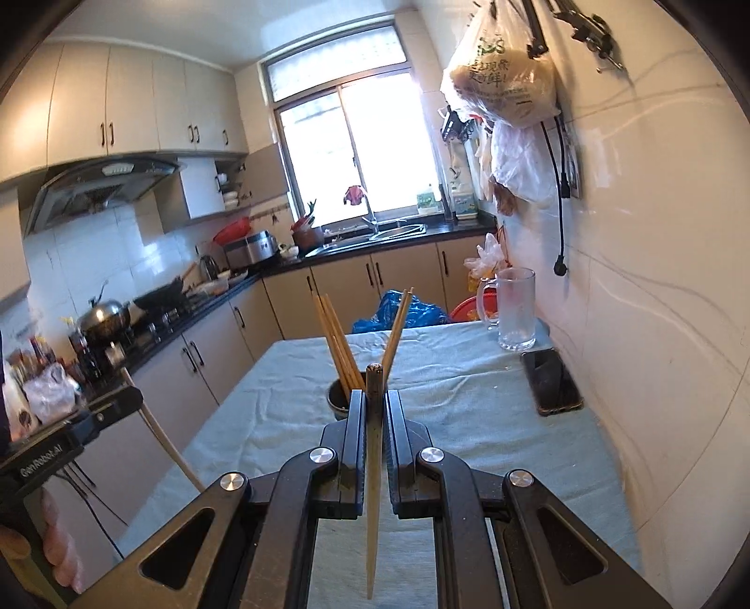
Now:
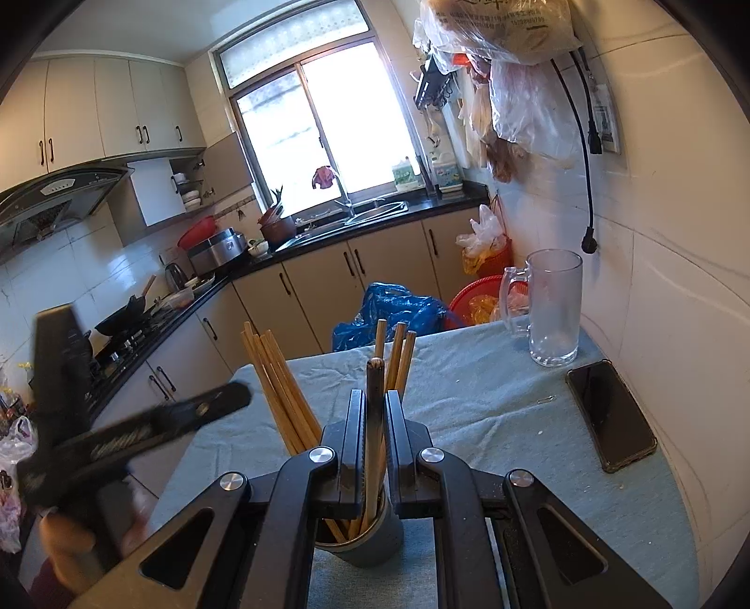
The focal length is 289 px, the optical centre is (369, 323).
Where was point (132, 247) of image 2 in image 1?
[172, 235]
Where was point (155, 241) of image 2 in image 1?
[193, 232]
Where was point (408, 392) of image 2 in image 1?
[406, 359]
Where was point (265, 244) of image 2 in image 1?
[295, 249]
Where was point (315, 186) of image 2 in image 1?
[346, 202]
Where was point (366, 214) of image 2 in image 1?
[389, 232]
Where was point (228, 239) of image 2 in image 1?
[263, 240]
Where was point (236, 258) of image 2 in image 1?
[269, 258]
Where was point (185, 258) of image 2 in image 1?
[220, 252]
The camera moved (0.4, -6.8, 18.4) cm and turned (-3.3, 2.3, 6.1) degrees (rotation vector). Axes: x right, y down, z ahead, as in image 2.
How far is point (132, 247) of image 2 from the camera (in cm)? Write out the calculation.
Same point in image 1: (172, 235)
Lens distortion: too large to triangulate
Depth by eye ~ 128.8 cm
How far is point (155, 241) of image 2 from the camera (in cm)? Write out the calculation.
Same point in image 1: (193, 232)
Lens distortion: too large to triangulate
Depth by eye ~ 148.2 cm
